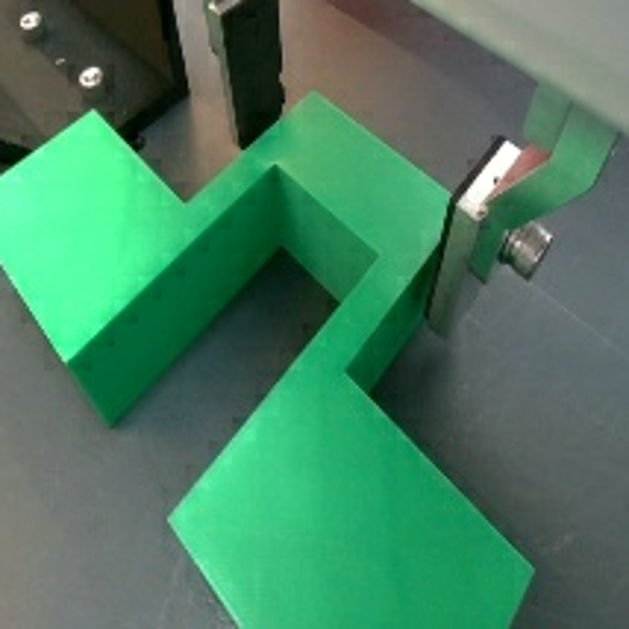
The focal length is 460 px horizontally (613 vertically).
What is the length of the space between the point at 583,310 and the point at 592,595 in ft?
0.224

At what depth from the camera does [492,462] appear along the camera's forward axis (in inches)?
5.14

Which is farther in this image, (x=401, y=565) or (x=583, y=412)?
(x=583, y=412)

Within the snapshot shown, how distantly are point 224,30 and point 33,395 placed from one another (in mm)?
105

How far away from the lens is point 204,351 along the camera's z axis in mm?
147

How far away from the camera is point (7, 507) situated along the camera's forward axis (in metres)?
0.127

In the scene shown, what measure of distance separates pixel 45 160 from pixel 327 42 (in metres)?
0.134

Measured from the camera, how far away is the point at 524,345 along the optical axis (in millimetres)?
146

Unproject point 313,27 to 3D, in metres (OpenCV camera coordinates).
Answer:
(-0.001, -0.106, 0.223)

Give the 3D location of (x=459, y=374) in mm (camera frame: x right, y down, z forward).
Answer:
(45, 14, 142)

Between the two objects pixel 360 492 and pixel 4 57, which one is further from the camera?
pixel 4 57

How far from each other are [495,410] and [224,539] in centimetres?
8.5

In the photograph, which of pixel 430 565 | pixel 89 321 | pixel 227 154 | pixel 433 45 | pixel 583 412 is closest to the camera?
pixel 430 565

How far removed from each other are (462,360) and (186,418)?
0.086 metres

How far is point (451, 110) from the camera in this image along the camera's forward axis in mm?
196

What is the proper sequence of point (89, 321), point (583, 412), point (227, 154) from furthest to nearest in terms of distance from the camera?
point (227, 154), point (583, 412), point (89, 321)

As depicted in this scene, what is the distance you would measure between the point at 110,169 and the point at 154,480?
0.071 metres

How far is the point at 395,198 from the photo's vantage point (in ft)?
0.436

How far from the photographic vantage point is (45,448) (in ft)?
0.440

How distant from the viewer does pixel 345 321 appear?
11.5 centimetres

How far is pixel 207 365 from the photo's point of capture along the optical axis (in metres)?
0.145

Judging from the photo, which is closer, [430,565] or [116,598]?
[430,565]

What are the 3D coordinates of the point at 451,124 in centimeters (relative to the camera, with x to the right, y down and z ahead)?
(5.8, -6.0, 19.2)
